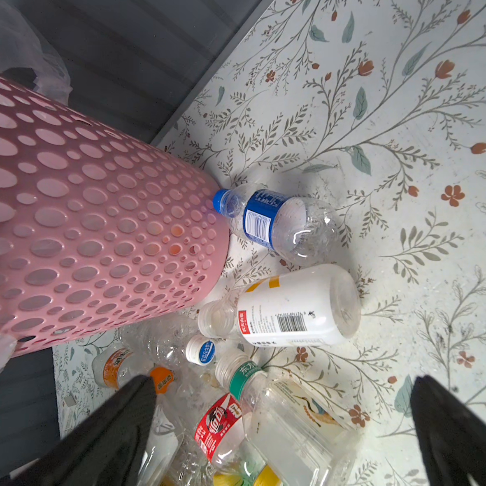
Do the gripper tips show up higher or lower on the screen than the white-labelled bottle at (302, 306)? The gripper tips are lower in the frame.
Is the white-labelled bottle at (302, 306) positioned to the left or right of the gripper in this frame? My answer: right.
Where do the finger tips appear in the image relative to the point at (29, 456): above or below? In the image, the finger tips are above the point at (29, 456).
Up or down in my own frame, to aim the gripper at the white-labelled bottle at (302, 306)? Shift down.
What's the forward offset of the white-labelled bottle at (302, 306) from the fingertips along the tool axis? Estimated 11.7 cm.
